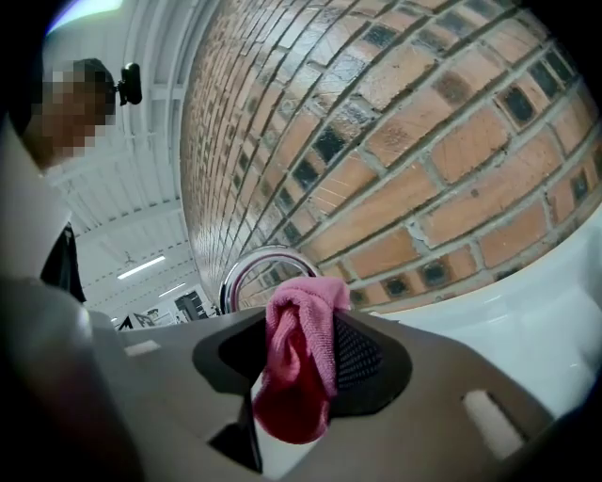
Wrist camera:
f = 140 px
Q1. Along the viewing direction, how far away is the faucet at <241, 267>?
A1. 163 millimeters

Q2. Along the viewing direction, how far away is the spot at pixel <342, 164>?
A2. 192 millimeters

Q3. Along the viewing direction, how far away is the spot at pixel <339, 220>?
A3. 231 millimeters

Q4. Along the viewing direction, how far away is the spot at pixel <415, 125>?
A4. 113 millimeters

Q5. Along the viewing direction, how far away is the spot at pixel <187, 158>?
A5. 800 millimeters

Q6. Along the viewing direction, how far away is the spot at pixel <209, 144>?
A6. 470 millimeters

